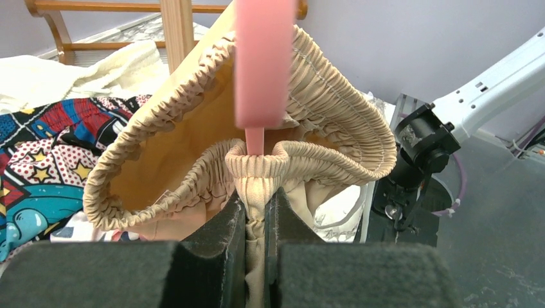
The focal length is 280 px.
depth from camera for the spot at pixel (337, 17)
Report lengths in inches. Depth: 26.8 in.
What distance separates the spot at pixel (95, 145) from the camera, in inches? Depth: 13.0 in.
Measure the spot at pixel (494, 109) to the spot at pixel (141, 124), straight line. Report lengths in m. They're about 0.452 m apart.
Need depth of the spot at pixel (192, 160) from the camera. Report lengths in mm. Its depth is about 171 mm.
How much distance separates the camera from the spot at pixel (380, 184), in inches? Its depth is about 19.9 in.
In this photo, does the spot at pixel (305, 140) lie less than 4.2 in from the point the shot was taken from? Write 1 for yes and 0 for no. 0
